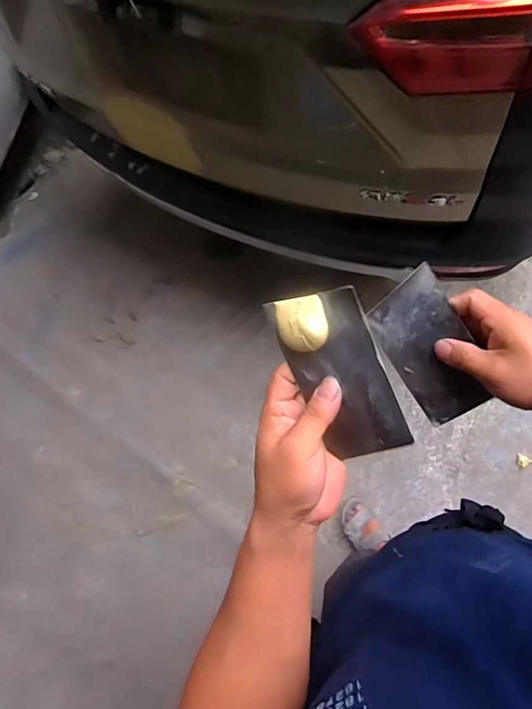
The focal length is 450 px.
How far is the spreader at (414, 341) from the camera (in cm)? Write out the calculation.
Edge pixels: (394, 289), (469, 411)
True size ≈ 13.0 cm
Size in the image = √((469 − 394)² + (411 − 289)²) = 143 px
Distance = focal length × true size / size in the image = 450 × 13.0 / 143 = 40.9 cm
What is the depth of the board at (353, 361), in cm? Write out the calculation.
Edge pixels: (309, 294), (371, 453)
True size ≈ 12.9 cm
Size in the image = √((371 − 309)² + (453 − 294)²) = 171 px
Distance = focal length × true size / size in the image = 450 × 12.9 / 171 = 33.9 cm
